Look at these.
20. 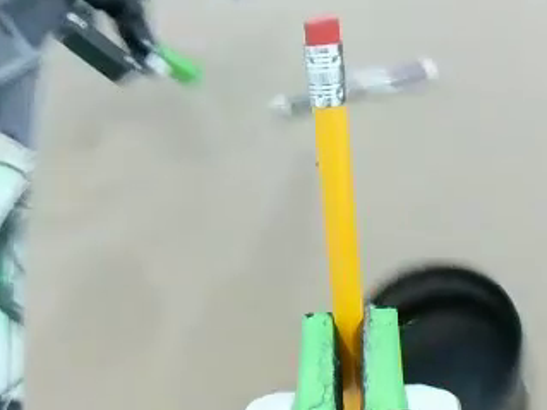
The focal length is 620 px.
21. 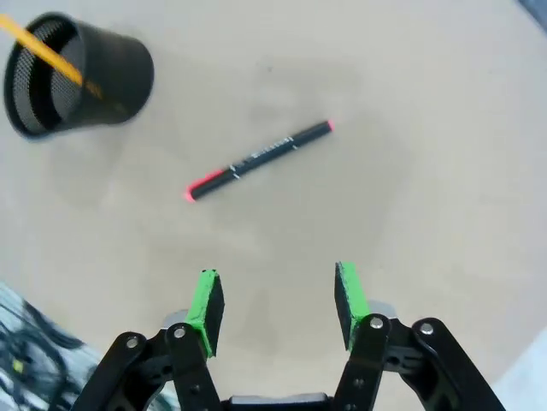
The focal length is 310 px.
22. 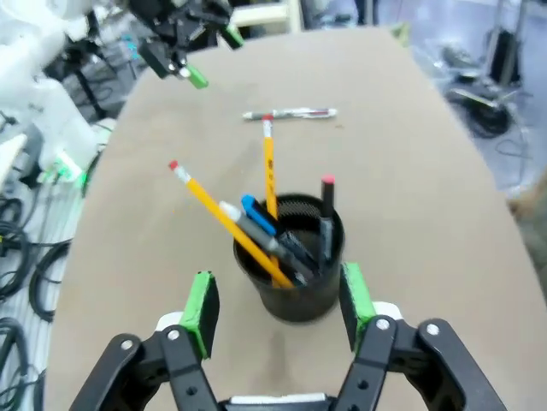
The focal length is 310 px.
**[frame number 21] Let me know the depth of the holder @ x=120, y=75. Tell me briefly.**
Roughly 0.180 m.

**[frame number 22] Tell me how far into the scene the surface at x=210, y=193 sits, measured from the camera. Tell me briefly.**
Maybe 0.391 m.

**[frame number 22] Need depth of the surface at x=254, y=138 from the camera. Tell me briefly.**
0.438 m.

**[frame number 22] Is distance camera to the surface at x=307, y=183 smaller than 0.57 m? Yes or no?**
Yes

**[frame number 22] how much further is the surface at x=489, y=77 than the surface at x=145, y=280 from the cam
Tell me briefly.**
by 1.289 m

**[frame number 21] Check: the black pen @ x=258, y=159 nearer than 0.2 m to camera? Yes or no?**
No

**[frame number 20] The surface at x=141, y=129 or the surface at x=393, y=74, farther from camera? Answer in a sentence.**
The surface at x=141, y=129 is farther.

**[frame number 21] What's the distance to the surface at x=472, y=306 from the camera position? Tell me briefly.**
Maybe 0.285 m.

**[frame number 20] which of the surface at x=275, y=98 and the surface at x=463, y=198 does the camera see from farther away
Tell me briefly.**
Probably the surface at x=275, y=98.

